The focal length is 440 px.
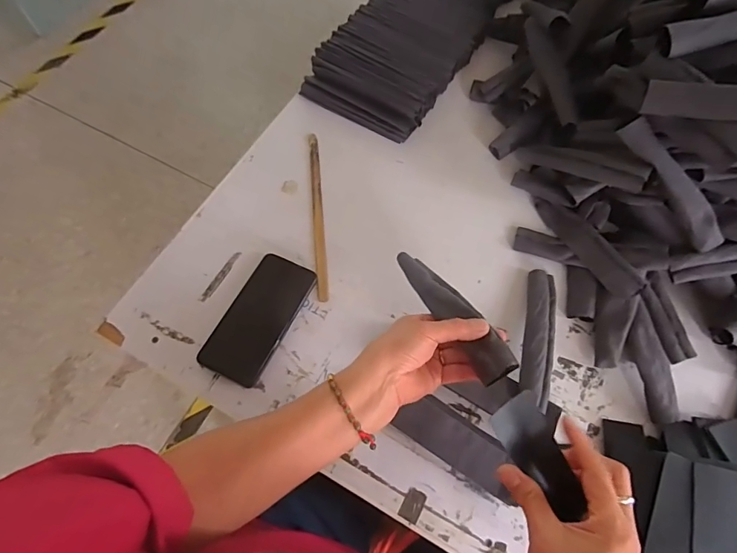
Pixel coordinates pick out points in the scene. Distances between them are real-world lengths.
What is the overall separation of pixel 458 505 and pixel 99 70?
6.660ft

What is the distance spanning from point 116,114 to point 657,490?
1904mm

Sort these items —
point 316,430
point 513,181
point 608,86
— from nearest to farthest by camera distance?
point 316,430 < point 608,86 < point 513,181

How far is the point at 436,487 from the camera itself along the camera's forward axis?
48.7 centimetres

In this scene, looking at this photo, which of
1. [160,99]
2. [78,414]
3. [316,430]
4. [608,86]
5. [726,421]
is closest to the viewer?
[316,430]

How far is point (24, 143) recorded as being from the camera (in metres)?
1.589

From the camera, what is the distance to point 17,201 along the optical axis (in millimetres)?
1501

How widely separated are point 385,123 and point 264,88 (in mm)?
1316

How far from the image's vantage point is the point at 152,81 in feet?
5.796

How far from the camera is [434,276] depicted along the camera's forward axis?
486mm

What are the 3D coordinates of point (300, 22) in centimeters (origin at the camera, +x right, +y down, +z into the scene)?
(-31.2, -117.6, 203.7)

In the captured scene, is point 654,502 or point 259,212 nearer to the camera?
point 654,502

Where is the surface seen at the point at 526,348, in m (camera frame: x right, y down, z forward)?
(0.192, 0.088, 0.523)

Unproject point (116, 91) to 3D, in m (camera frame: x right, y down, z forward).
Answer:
(-0.961, -0.707, 1.691)

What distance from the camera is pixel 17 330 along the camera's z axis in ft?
4.551

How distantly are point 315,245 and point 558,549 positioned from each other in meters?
0.430

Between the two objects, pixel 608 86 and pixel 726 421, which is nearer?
pixel 726 421

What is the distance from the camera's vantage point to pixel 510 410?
13.76 inches

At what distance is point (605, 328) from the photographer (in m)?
0.536

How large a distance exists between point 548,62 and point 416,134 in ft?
0.685

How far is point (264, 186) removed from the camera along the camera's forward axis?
0.637m

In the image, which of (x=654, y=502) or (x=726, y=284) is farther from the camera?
(x=726, y=284)

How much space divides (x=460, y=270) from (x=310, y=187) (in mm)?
247
